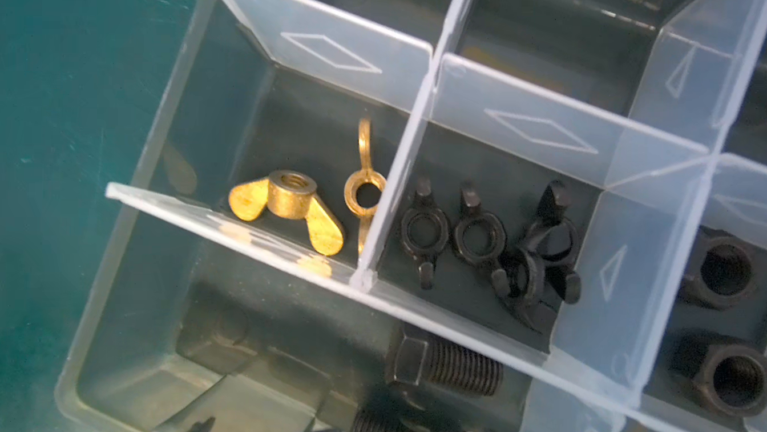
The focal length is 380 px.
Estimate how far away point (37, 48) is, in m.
0.171
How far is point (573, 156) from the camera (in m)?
0.130
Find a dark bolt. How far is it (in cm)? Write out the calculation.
Location: (426, 359)
Edges: (389, 350), (496, 389)
Span in the image = √((496 − 389)² + (389 − 350)²) = 114 px
Physical span ≈ 4.2 cm
Depth = focal length × physical span ÷ span in the image = 380 × 4.2 ÷ 114 = 14.0 cm
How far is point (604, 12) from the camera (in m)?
0.151
